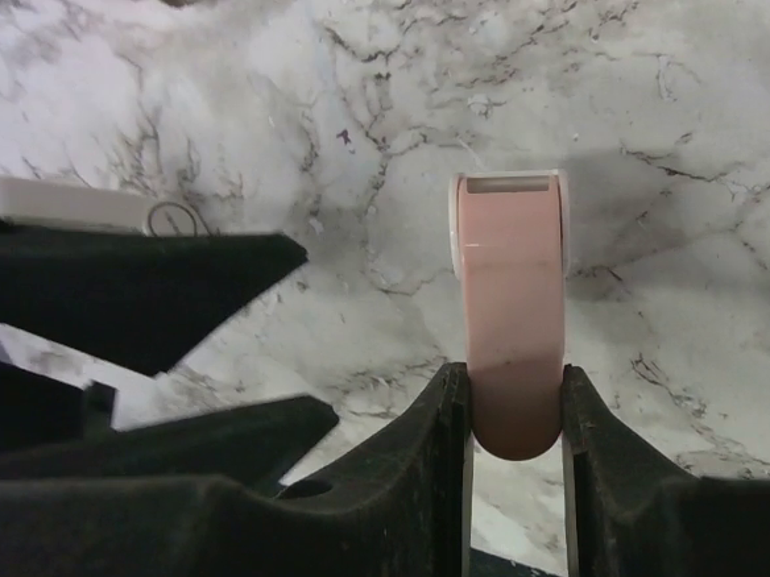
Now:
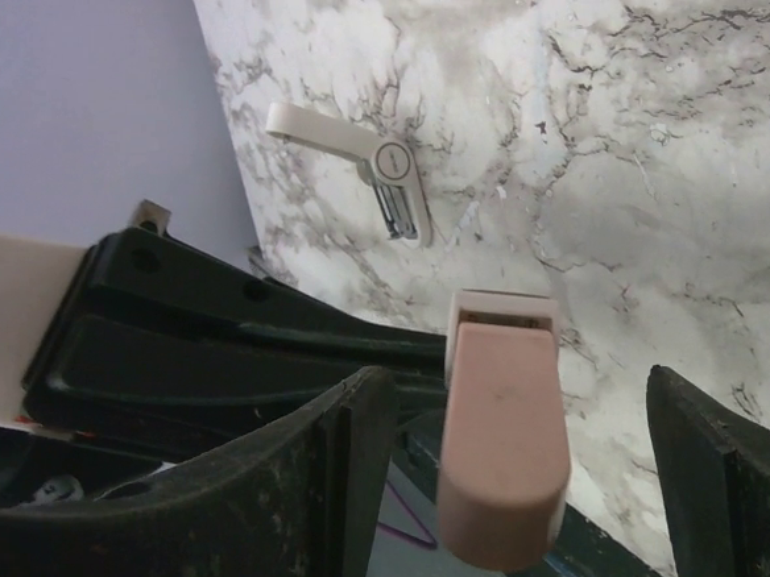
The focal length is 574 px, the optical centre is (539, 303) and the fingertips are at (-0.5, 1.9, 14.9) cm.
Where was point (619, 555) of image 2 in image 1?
out of view
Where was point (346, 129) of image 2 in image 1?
[96, 197]
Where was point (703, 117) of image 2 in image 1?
[523, 74]
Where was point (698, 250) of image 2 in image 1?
[554, 224]
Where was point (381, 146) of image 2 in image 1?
[152, 209]
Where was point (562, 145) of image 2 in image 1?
[373, 150]
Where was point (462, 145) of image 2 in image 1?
[254, 184]
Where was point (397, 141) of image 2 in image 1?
[172, 201]
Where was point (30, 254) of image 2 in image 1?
out of view
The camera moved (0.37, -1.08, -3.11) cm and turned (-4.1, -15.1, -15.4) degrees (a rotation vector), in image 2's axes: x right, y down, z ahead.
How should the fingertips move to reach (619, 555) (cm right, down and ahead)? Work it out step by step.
Match in image 1: out of view, so can't triangulate
Depth: about 30.8 cm
Right of the camera = (x - centre x) * depth / focal length = (619 - 539) * 30.8 / 574 = 4.3 cm
Down from the camera = (y - centre y) * depth / focal length = (555 - 303) * 30.8 / 574 = 13.5 cm
From the fingertips = (right, down, depth) - fingertips = (4.3, 13.5, 30.8) - (-0.5, 1.9, 14.9) = (4.8, 11.6, 15.9) cm
Between the fingers? no
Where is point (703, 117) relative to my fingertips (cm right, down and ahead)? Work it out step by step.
Match in image 1: (523, 74)
Lens distortion: small
Corrected for the turn = (523, 74) rotated by (4.1, 15.1, 15.4) degrees = (750, 40)
Parallax in y = 40 - 117 = -77 px
Pixels from centre = 40 - 303 = -263 px
Depth = (focal length * move down - pixels from centre * move ahead) / parallax = (574 * (-1.08) - (-263) * (-3.11)) / (-77) = (-619.92 - 817.93) / (-77) = -1437.85 / (-77) = 18.7 cm
Right of the camera = (x - centre x) * depth / focal length = (703 - 539) * 18.7 / 574 = 5.3 cm
Down from the camera = (y - centre y) * depth / focal length = (117 - 303) * 18.7 / 574 = -6.1 cm
From the fingertips = (right, down, depth) - fingertips = (5.3, -6.1, 18.7) - (-0.5, 1.9, 14.9) = (5.8, -8.0, 3.8) cm
Between the fingers? no
